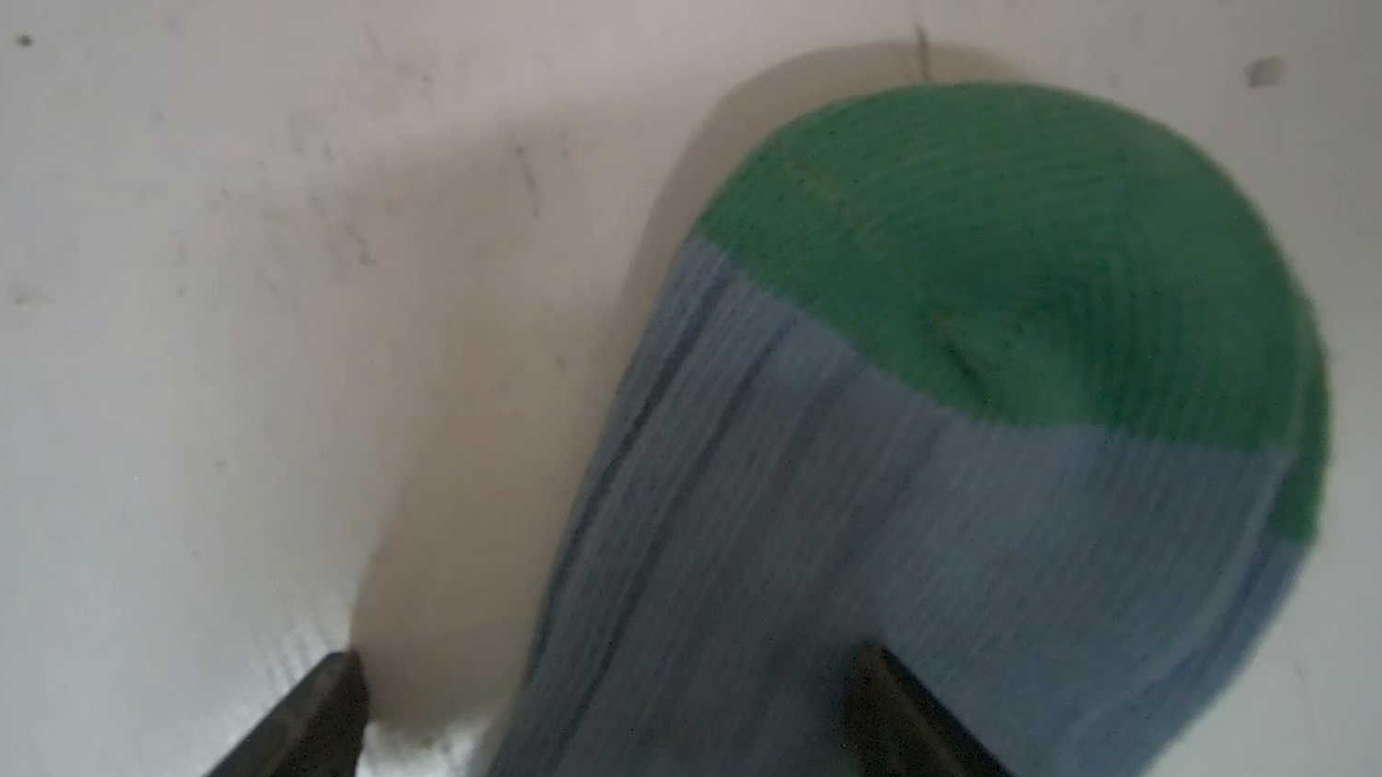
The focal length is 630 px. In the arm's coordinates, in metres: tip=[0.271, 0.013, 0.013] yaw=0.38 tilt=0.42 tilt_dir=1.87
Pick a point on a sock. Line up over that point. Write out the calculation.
Sock: pixel (964, 435)
Where the gripper would land: (596, 690)
Offset right in the picture ~ 0.053 m
Offset up in the picture ~ 0.037 m
Picture right, in the arm's axes = (cos(yaw), sin(yaw)) = (cos(0.38), sin(0.38)) = (0.929, 0.371)
Picture up, in the arm's axes = (-sin(yaw), cos(yaw)) = (-0.371, 0.929)
Move = offset right * picture right + offset up * picture up = 0.053 * (0.929, 0.371) + 0.037 * (-0.371, 0.929) = (0.036, 0.054) m
Target = tip + move = (0.271, 0.013) + (0.036, 0.054) = (0.307, 0.067) m
Distance to move = sqrt(0.036**2 + 0.054**2) = 0.065 m
Lined up before the move (within 0.02 m)? 0.065 >= 0.02, so no
